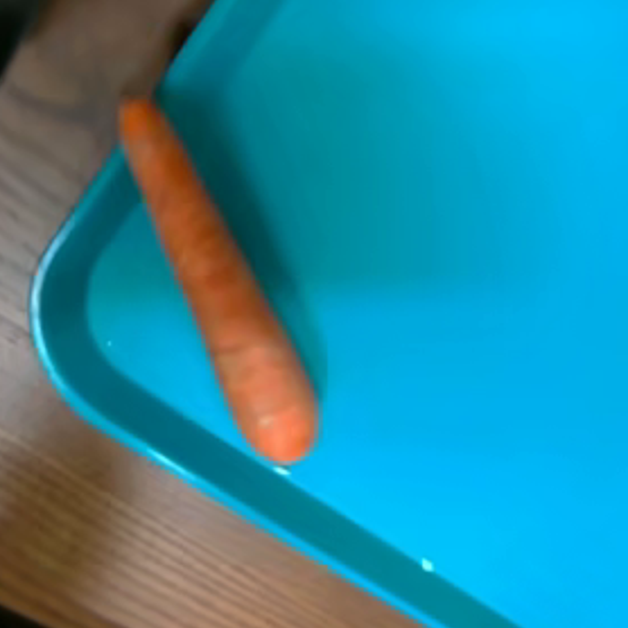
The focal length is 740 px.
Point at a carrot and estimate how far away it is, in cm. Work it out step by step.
Pixel: (269, 396)
Edges: (147, 100), (296, 460)
Size in pixels = √((296 − 147)² + (460 − 100)²) = 390 px
Physical size ≈ 11.9 cm
Distance from the camera = focal length × physical size / size in pixels = 740 × 11.9 / 390 = 22.6 cm
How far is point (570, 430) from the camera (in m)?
0.28
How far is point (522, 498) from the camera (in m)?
0.30
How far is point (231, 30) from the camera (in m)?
0.20
